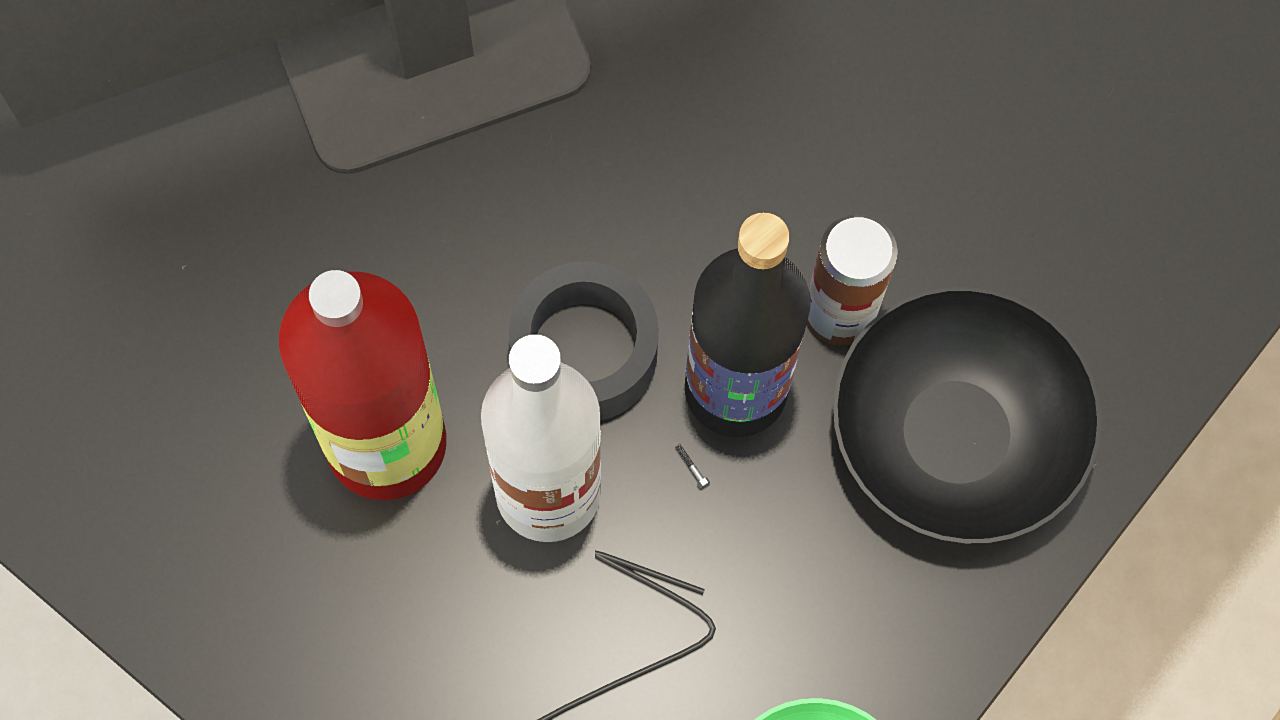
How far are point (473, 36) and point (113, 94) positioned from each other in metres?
0.28

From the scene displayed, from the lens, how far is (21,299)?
1.60 metres

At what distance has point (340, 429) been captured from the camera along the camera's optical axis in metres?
1.39

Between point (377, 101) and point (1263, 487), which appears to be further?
point (1263, 487)

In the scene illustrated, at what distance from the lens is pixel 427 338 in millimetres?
1596

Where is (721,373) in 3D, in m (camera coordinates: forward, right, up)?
(1.447, 0.054, -0.009)

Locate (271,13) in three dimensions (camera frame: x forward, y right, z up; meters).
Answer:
(1.537, -0.261, 0.246)

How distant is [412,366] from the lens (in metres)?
1.34

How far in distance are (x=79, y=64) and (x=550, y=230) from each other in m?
0.36

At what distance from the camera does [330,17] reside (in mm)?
1574

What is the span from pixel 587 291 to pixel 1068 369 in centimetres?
35.1

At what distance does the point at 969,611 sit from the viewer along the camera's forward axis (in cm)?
153.7

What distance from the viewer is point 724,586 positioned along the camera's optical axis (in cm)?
154.0

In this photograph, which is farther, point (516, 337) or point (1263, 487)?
point (1263, 487)

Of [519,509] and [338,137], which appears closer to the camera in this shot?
[519,509]

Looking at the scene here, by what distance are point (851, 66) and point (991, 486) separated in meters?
0.35

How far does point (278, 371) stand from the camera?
5.204 feet
